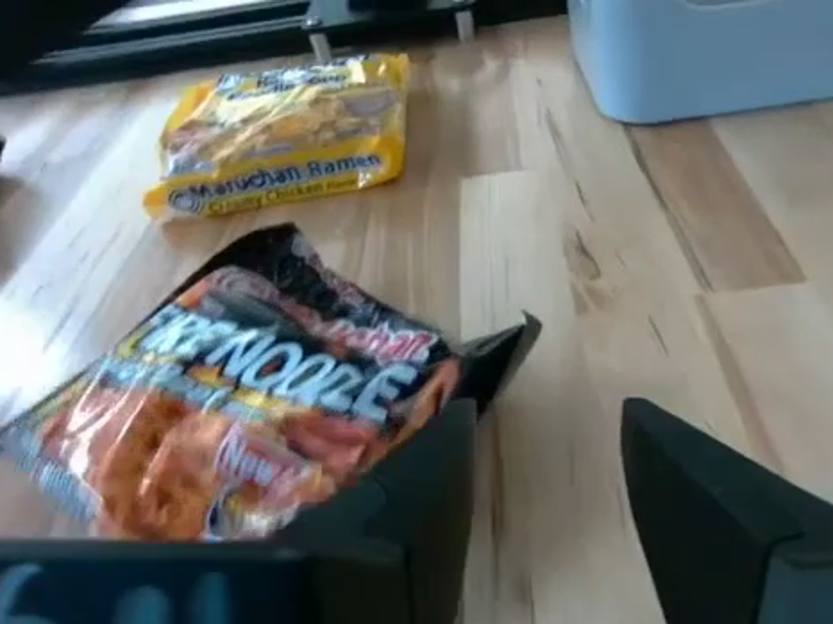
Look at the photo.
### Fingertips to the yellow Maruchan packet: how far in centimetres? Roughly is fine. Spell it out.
twenty-four centimetres

